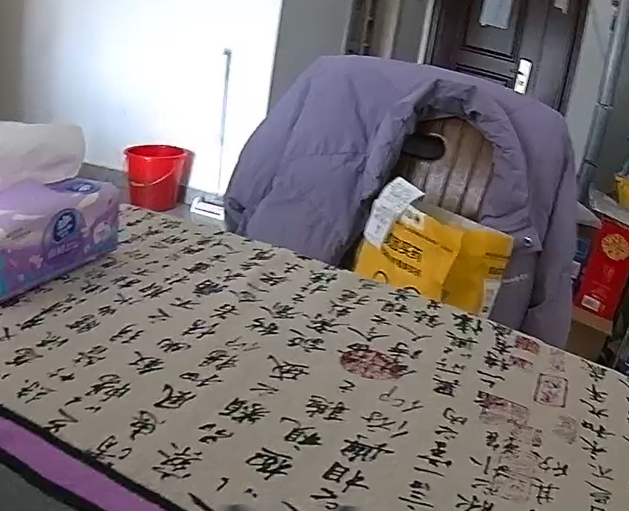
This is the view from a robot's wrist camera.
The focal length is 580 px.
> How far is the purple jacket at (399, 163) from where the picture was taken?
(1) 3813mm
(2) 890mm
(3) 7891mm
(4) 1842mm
(2) 890mm
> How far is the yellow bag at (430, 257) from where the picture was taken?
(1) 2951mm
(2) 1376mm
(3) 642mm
(3) 642mm
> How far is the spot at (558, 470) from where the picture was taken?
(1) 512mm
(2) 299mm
(2) 299mm
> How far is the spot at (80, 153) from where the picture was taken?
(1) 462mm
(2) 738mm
(1) 462mm
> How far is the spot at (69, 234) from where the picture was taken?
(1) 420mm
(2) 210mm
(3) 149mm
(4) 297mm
(1) 420mm
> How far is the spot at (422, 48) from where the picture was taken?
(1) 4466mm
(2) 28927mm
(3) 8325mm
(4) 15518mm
(1) 4466mm
